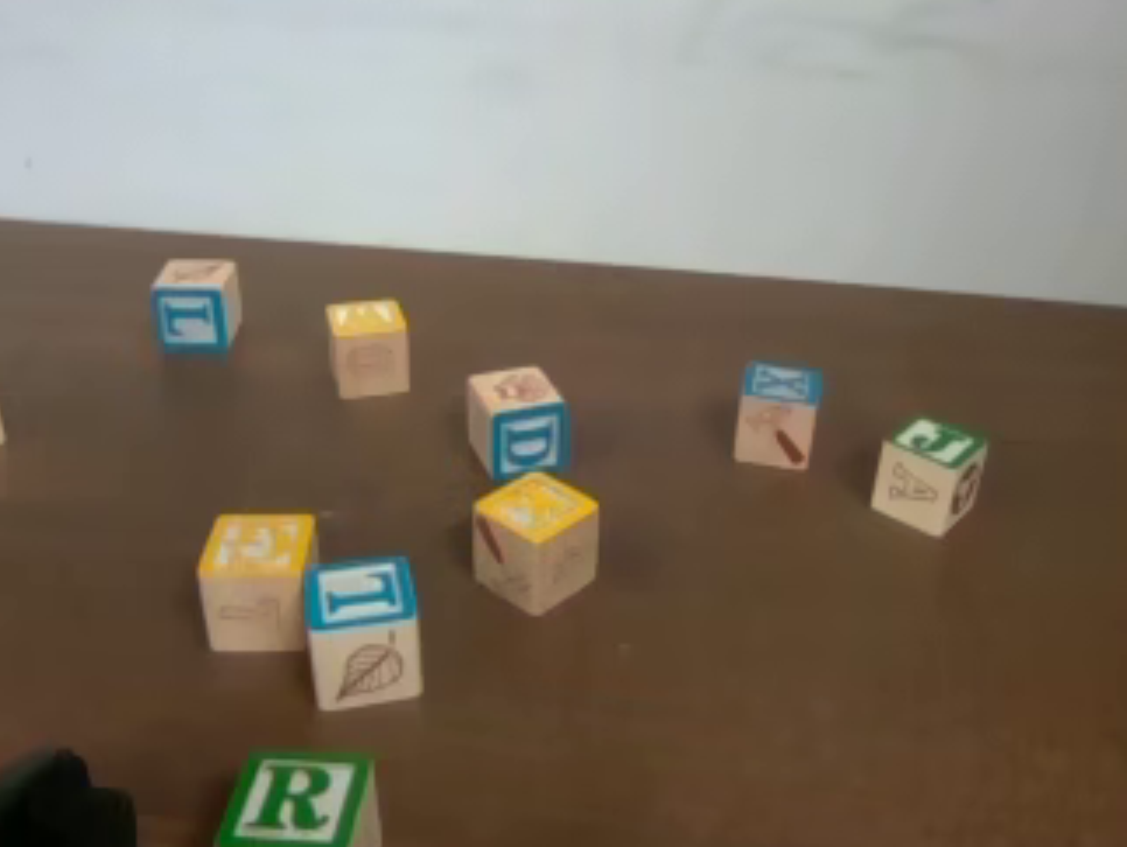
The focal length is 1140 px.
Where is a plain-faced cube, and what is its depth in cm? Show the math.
Pixel: (936, 456)
Endpoints: (916, 526), (941, 425)
Size in pixels = sqrt((941 - 916)^2 + (526 - 425)^2) = 104 px
Real size ≈ 3.9 cm
Depth = focal length * real size / size in pixels = 1140 * 3.9 / 104 = 42.8 cm
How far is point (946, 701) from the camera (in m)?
0.351
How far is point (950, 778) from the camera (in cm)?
32.4
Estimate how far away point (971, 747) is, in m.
0.336
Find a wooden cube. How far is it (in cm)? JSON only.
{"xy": [299, 834], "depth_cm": 25.7}
